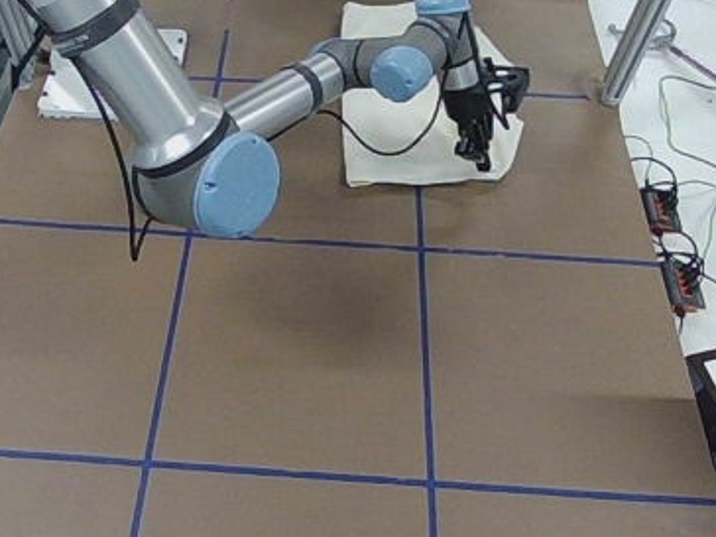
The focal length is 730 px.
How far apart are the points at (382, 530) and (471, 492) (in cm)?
13.5
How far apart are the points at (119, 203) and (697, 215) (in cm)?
110.9
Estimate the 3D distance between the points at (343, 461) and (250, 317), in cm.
27.2
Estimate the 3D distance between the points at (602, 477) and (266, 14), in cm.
115.2
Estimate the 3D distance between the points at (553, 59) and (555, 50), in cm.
4.2
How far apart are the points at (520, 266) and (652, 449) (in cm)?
34.4
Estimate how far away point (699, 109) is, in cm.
160.0
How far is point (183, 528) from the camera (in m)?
0.977
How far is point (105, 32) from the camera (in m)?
0.673
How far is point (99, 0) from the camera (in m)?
0.660
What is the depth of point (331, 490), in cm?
100.4
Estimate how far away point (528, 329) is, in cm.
115.3
